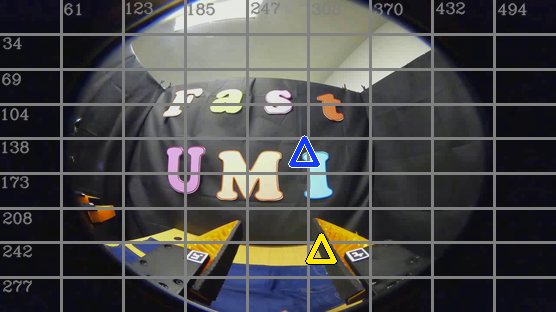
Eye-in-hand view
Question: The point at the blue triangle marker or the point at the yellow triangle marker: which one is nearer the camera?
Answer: The point at the yellow triangle marker.

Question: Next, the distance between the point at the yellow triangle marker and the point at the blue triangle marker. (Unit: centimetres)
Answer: 72.4cm.

